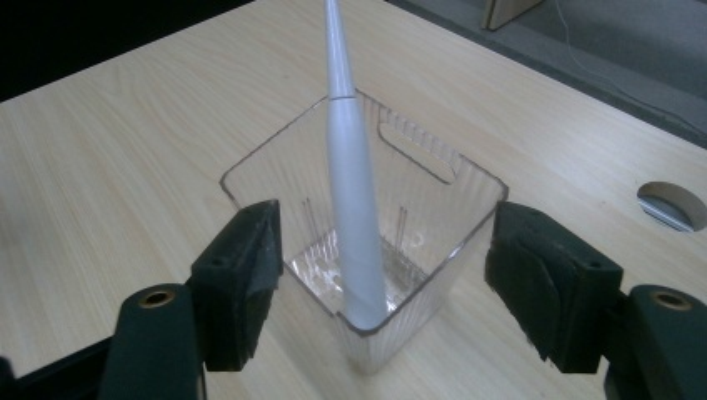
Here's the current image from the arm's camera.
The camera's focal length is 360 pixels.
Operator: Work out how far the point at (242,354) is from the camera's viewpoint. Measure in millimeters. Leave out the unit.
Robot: 69
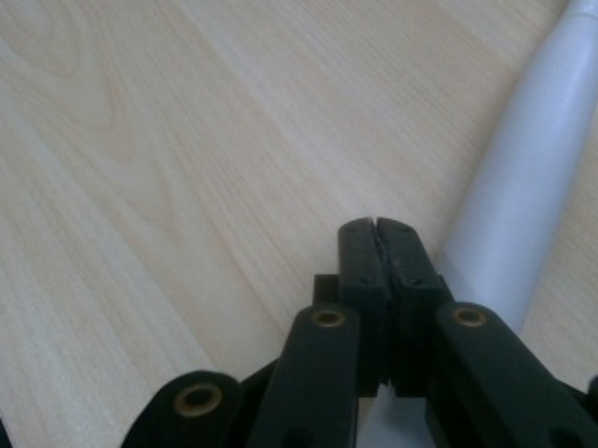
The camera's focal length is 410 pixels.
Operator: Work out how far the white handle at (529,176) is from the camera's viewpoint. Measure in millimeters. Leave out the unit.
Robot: 111
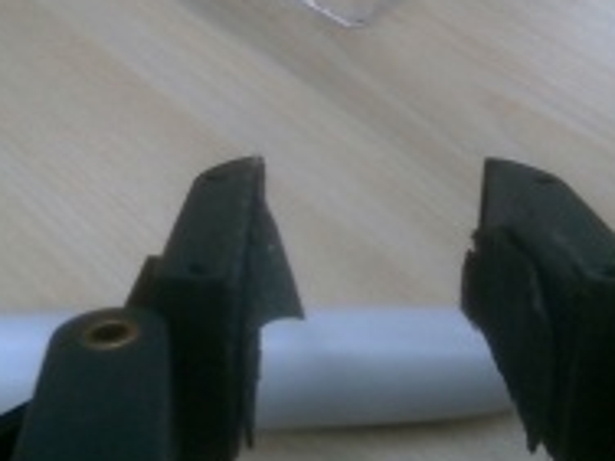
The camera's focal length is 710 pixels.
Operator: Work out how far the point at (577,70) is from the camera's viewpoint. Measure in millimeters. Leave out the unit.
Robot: 220
